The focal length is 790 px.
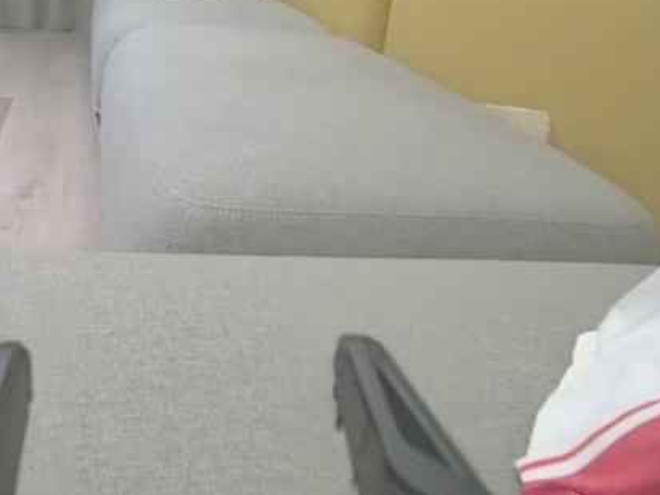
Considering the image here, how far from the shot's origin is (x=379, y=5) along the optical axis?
187.6 cm

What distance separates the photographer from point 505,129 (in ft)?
3.670

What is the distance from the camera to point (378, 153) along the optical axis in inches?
34.68

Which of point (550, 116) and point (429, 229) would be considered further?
point (550, 116)

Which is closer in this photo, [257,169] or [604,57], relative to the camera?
[257,169]

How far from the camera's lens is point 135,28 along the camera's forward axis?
1.647m

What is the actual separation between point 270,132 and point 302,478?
2.043ft

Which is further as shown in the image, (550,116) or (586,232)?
(550,116)

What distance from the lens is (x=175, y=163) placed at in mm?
826

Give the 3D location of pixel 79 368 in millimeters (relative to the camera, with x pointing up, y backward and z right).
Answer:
(-58, -360, -119)

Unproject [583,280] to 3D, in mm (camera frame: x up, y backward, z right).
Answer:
(-24, -584, 172)

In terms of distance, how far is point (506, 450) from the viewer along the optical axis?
1.165ft

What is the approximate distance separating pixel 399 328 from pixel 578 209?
486mm

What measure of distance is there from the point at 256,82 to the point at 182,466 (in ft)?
2.875

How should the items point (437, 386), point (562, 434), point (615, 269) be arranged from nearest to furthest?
point (562, 434) → point (437, 386) → point (615, 269)

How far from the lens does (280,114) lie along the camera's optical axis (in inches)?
37.85

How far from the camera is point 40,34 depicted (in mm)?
3581

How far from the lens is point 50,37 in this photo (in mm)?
3530

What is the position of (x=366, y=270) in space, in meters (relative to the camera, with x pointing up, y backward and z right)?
(-0.016, -0.543, 0.023)

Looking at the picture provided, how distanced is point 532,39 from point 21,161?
1183mm

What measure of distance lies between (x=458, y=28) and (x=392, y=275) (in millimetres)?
1064

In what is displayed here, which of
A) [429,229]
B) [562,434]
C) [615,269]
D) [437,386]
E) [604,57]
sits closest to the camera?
[562,434]

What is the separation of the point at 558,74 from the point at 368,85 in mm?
261
